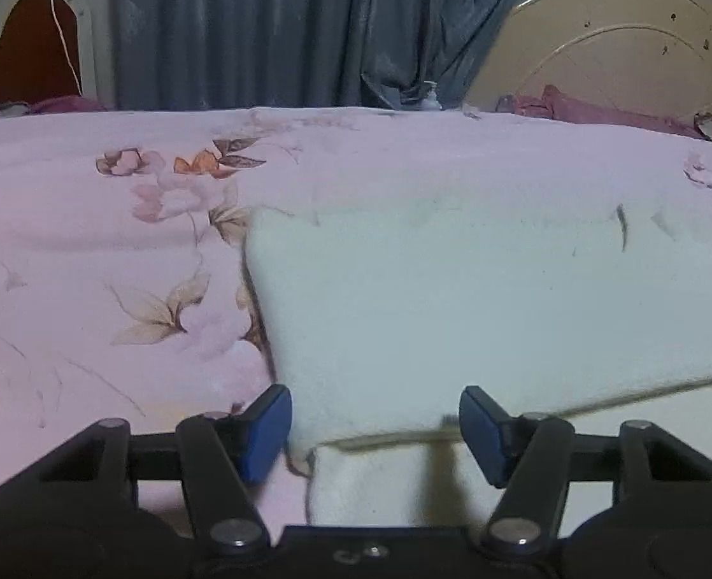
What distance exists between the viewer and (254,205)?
28.2 cm

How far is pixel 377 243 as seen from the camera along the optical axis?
263 millimetres

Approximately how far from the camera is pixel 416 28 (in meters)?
1.350

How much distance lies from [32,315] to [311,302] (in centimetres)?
14.2

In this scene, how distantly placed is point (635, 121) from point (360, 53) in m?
1.119

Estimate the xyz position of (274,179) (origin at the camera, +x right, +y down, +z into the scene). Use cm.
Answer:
(-5.5, -7.3, 30.9)

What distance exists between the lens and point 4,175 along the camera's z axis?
27.5cm

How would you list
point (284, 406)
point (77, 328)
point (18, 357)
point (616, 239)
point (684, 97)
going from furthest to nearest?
point (684, 97) → point (616, 239) → point (77, 328) → point (18, 357) → point (284, 406)

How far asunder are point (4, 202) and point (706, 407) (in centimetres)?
43.4

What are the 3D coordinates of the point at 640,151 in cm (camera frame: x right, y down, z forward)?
(33.6, -16.3, 47.0)

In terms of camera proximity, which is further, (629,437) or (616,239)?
(616,239)

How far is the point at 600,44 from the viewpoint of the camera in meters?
1.437

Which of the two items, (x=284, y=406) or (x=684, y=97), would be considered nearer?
(x=284, y=406)

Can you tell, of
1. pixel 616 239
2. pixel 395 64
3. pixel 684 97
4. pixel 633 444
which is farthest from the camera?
pixel 684 97

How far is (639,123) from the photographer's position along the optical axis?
1550 mm

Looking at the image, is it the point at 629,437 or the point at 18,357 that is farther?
the point at 18,357

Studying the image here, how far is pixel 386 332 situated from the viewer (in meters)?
0.205

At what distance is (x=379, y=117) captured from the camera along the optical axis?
0.426 metres

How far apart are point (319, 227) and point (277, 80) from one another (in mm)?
1278

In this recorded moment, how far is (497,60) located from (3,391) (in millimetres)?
1659

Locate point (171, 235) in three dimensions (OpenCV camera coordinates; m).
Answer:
(-0.104, -0.030, 0.252)

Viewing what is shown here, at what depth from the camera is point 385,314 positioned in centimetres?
21.5

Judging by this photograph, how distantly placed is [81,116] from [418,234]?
38.9 centimetres
